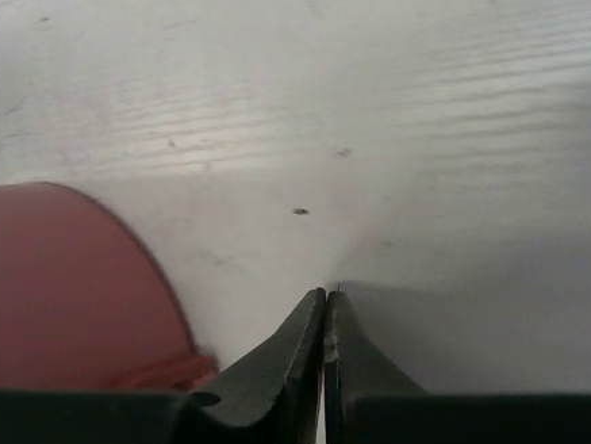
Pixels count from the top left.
* **pixel x=196, y=221 camera distance:** 17.6 centimeters.
* **more distant: pixel x=191, y=84 or pixel x=586, y=372:** Pixel x=191, y=84.
* **front-most of pixel x=184, y=328, pixel x=468, y=368:** Pixel x=468, y=368.
* **depth at pixel x=483, y=330:** 13.2 centimeters.
* **pixel x=349, y=3 camera range:** 13.8 centimeters.
